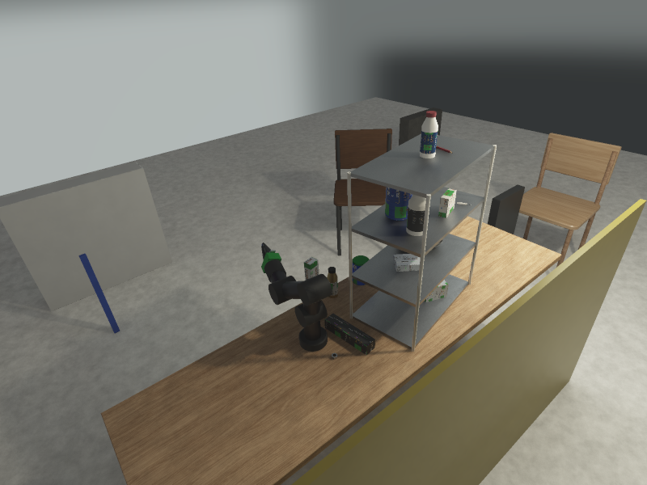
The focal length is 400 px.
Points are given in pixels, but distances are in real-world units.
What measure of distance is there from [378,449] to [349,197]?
2.345ft

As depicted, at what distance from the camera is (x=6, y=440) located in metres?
1.932

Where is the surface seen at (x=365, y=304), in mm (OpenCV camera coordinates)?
(165, 244, 1592)

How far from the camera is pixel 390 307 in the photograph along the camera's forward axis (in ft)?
5.148

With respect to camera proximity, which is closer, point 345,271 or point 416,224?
point 416,224

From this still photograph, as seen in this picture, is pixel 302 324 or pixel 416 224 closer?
pixel 416 224

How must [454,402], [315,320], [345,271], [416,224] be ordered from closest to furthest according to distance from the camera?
[454,402], [416,224], [315,320], [345,271]

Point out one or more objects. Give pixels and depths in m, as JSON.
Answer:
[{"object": "box", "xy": [447, 203], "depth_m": 1.324}, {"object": "bottle", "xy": [416, 215], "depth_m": 1.230}]

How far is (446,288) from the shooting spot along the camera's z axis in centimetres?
157.9

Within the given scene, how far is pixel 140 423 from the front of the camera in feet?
3.971

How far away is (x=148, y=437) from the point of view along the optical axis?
1.172m

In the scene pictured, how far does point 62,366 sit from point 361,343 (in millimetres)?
1905

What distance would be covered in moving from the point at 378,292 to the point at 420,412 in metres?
0.764

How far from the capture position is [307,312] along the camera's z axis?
4.369ft

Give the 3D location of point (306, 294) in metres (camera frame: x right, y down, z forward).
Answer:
(-0.054, 0.161, 1.242)

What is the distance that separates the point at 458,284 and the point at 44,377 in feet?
7.458

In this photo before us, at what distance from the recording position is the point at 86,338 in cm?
248.8

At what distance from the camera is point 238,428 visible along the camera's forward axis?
3.883ft
